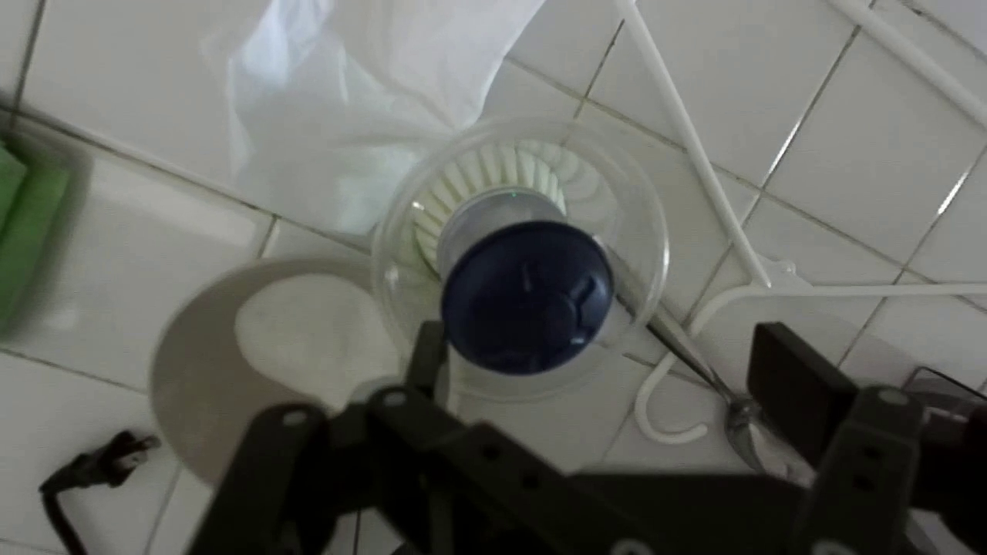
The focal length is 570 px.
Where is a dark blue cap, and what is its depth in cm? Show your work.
Position in the image: (529, 284)
Opposite edges: (442, 297), (611, 297)
Apparent span = 611 - 442 = 169 px
Physical span ≈ 5.3 cm
Depth = focal length · physical span / apparent span = 570 · 5.3 / 169 = 17.9 cm
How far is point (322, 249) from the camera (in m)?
0.28
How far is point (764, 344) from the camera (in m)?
0.15
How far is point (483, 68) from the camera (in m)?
0.24
